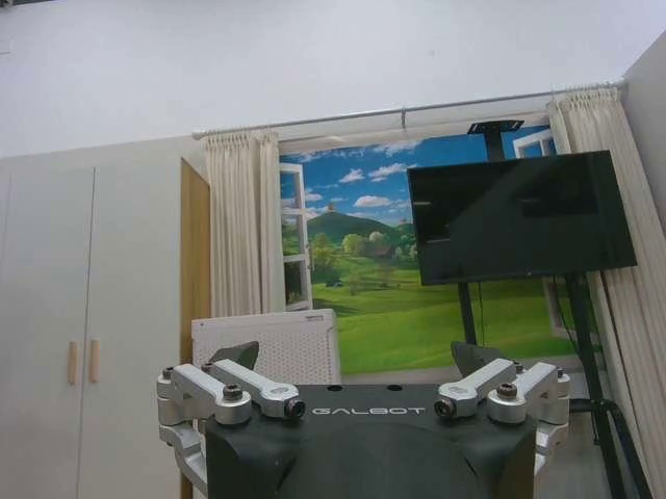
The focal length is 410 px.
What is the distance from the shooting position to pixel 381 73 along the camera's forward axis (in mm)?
2357

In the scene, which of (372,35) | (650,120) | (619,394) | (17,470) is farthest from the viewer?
(372,35)

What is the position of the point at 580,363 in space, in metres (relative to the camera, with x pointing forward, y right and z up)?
(1.940, 1.168, -0.512)

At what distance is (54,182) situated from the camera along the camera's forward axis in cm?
179.3

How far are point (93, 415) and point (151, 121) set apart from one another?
5.449ft

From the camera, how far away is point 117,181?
177.4cm

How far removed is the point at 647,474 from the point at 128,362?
2.17 metres

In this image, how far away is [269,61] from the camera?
2438 mm

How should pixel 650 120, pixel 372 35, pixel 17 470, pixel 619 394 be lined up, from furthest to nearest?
pixel 372 35
pixel 650 120
pixel 619 394
pixel 17 470

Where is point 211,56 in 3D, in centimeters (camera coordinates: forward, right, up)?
(247.9, -75.0, 121.6)

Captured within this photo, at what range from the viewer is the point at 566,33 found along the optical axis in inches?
91.06

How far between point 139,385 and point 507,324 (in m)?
1.66

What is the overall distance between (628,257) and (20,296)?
261.0 centimetres

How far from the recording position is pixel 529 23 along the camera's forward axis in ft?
7.70

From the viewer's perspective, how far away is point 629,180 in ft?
6.44

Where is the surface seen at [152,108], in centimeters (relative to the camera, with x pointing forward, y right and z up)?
(243.8, -109.2, 88.3)

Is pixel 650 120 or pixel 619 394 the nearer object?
pixel 619 394

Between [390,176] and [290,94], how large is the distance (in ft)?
2.54

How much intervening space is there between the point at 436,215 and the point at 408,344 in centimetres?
64.8

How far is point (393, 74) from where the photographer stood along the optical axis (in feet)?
7.70

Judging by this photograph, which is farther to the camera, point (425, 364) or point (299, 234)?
point (299, 234)

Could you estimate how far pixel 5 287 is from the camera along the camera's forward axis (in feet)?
5.57

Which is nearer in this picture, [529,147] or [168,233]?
[168,233]
